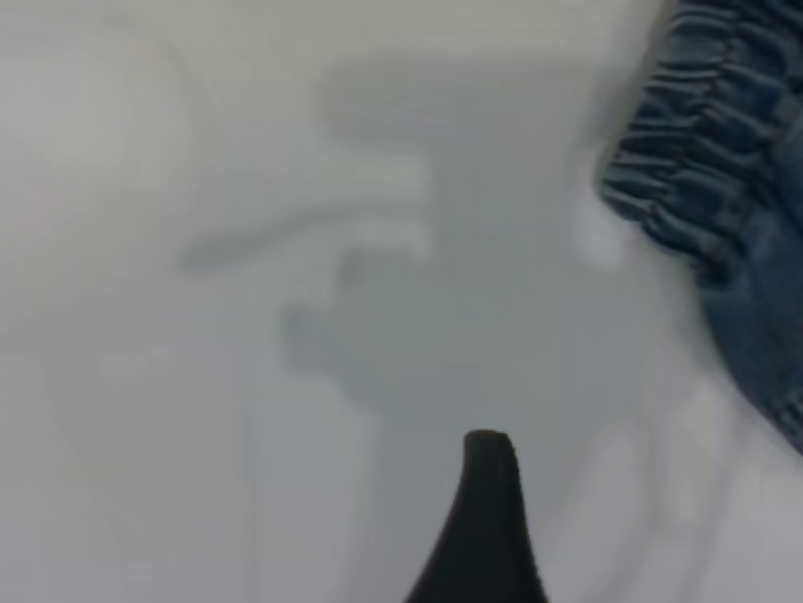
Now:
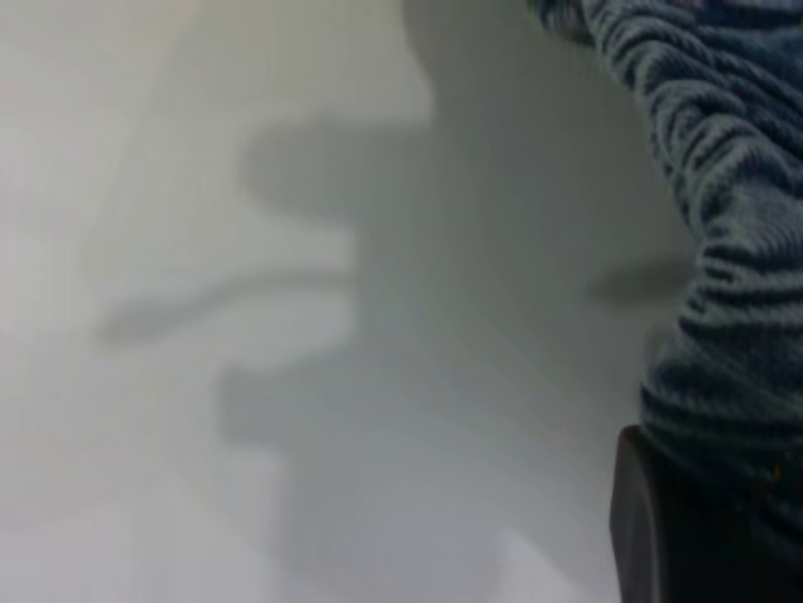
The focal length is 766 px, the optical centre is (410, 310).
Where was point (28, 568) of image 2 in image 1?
[242, 312]
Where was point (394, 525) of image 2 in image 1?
[579, 351]
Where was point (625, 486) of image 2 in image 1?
on the gripper
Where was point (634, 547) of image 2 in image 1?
on the gripper
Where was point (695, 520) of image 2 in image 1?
on the gripper
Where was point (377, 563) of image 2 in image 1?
[554, 382]
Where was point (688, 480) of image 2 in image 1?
on the gripper
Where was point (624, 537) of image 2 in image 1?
on the gripper
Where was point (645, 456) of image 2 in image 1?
on the gripper
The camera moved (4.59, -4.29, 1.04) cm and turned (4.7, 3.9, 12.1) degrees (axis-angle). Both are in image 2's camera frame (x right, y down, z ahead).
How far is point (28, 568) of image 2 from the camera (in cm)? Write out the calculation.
In image 1: (242, 312)
Lens distortion: small
Corrected for the turn = (242, 312) rotated by (-4.7, -3.9, -12.1) degrees = (197, 417)
Parallax in x = 197 - 28 = 169 px
Pixels from centre = 197 - 410 = -213 px
Depth = (focal length · move right - pixels from centre · move ahead) / parallax = (766 · 4.59 - (-213) · 1.04) / 169 = (3515.94 - (-221.52)) / 169 = 3737.46 / 169 = 22.1 cm
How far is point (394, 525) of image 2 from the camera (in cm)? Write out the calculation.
In image 1: (579, 351)
Lens distortion: small
Corrected for the turn = (579, 351) rotated by (-4.7, -3.9, -12.1) degrees = (538, 382)
Parallax in x = 538 - 394 = 144 px
Pixels from centre = 538 - 410 = 128 px
Depth = (focal length · move right - pixels from centre · move ahead) / parallax = (766 · 4.59 - 128 · 1.04) / 144 = (3515.94 - 133.12) / 144 = 3382.82 / 144 = 23.5 cm
